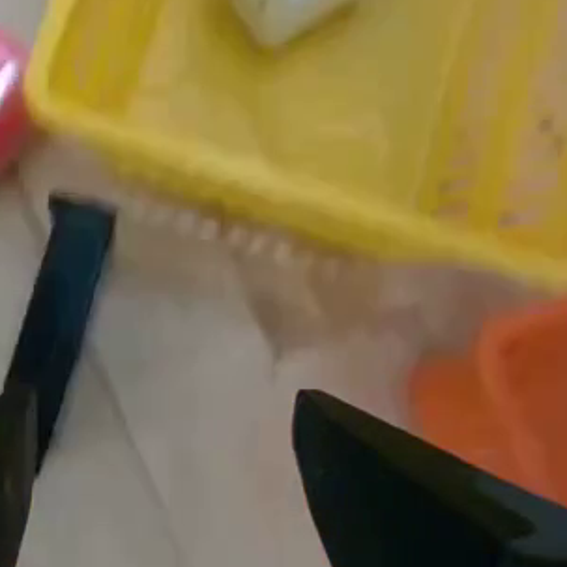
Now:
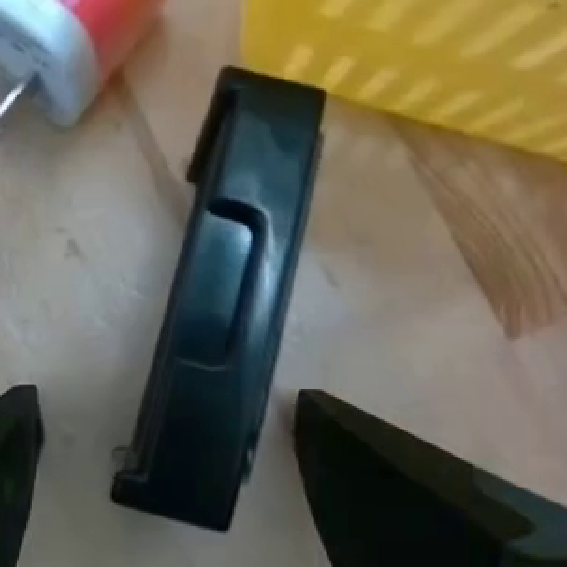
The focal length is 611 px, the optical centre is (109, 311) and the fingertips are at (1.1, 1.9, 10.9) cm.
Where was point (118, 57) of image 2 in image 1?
[3, 164]
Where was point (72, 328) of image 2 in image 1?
out of view
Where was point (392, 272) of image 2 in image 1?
[196, 309]
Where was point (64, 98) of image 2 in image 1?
out of view
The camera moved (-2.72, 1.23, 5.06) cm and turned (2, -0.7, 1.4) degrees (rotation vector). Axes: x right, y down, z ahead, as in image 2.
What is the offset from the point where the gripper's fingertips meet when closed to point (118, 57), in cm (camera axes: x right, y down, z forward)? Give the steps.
Same point in image 1: (3, 164)
Lens distortion: small
Without the rotation = (3, 164) rotated by (-2, 0.7, -1.4) degrees = (8, 189)
Shift in y = 189 − 57 = 132 px
Pixels from centre = 189 − 311 = -122 px
Depth = (focal length × move down − pixels from centre × move ahead) ÷ shift = (611 × 1.23 − (-122) × 5.06) ÷ 132 = (751.53 − (-617.32)) ÷ 132 = 1368.85 ÷ 132 = 10.4 cm
Right of the camera = (x − centre x) × depth ÷ focal length = (118 − 109) × 10.4 ÷ 611 = 0.2 cm
Down from the camera = (y − centre y) × depth ÷ focal length = (57 − 311) × 10.4 ÷ 611 = -4.3 cm
From the fingertips = (right, down, depth) − fingertips = (0.2, -4.3, 10.4) − (1.1, 1.9, 10.9) = (-0.9, -6.2, -0.5) cm
If I closed now, would that point be between the fingertips? no
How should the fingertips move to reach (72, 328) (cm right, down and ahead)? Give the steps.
Same point in image 1: out of view, so can't triangulate
Depth by eye ≈ 11.2 cm
Right of the camera = (x − centre x) × depth ÷ focal length = (72 − 109) × 11.2 ÷ 611 = -0.7 cm
Down from the camera = (y − centre y) × depth ÷ focal length = (328 − 311) × 11.2 ÷ 611 = 0.3 cm
From the fingertips = (right, down, depth) − fingertips = (-0.7, 0.3, 11.2) − (1.1, 1.9, 10.9) = (-1.8, -1.6, 0.3) cm
If I closed now, would that point be between the fingertips? maybe
